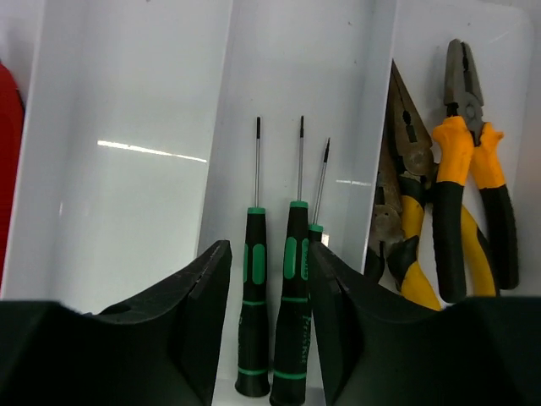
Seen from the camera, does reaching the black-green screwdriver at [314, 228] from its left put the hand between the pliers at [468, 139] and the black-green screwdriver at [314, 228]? No.
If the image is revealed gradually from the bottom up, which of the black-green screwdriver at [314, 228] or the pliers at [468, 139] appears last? The pliers.
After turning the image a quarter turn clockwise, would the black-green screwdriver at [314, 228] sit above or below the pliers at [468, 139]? Above.
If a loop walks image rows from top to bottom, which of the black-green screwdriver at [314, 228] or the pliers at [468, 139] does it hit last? The black-green screwdriver.
